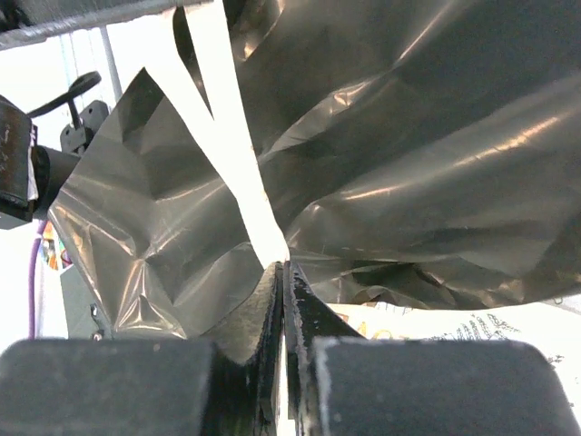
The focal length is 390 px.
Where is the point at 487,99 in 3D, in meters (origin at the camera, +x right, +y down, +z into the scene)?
(0.091, -0.055, 0.181)

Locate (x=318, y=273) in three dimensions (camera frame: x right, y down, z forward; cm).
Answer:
(1.5, 3.0, 21.2)

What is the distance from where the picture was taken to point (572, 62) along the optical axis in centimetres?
16.9

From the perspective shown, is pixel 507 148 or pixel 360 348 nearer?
pixel 360 348

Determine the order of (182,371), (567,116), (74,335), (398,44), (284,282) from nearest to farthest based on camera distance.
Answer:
(182,371) < (284,282) < (567,116) < (398,44) < (74,335)

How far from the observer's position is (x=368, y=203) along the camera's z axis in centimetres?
19.1

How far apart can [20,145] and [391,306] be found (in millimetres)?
273

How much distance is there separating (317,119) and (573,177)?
0.119 metres

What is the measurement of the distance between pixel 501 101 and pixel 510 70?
1.4 centimetres

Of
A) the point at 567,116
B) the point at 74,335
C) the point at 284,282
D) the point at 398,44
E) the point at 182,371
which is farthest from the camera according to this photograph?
the point at 74,335

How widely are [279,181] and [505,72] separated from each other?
0.117 metres

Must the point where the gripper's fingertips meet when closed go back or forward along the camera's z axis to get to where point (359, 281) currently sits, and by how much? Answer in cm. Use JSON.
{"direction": "forward", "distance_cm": 6.5}

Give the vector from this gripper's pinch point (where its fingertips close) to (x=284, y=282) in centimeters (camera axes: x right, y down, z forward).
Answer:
(0.1, 0.0, -3.0)

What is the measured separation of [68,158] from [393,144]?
0.889 ft

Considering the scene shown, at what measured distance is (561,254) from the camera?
0.581 feet

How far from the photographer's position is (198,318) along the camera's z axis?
0.745 feet

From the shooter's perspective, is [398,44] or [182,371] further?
[398,44]

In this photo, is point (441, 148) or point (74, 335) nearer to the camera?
point (441, 148)

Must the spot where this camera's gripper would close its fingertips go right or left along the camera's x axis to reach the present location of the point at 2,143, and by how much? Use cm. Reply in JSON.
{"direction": "left", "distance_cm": 19.3}

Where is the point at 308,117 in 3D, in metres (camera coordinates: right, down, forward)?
(0.009, -0.052, 0.206)

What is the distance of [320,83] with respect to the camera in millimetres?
201

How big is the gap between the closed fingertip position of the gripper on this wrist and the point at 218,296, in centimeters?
8.6

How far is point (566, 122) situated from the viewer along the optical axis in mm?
168

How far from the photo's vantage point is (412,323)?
22.0 cm

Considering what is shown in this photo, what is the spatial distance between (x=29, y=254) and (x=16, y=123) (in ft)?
0.652

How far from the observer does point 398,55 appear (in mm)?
193

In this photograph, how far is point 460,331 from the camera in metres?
0.209
